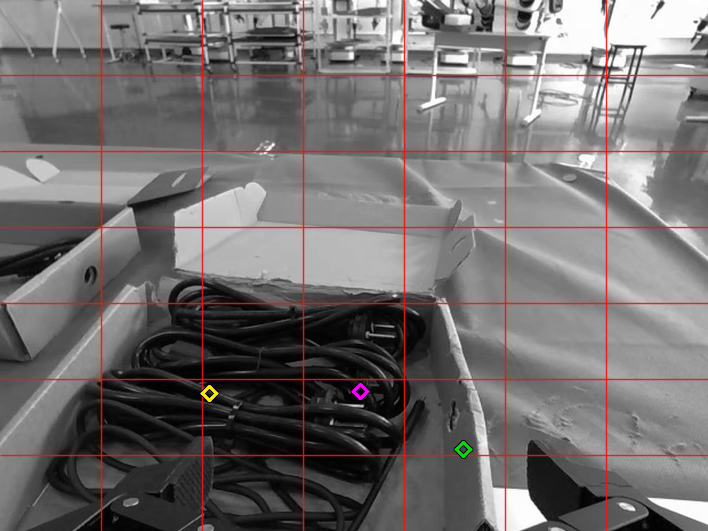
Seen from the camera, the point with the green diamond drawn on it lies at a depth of 22.6 cm.
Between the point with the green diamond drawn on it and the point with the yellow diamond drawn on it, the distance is 15.6 cm.
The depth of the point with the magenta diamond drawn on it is 27.8 cm.
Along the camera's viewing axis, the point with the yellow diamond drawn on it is 27.9 cm out.
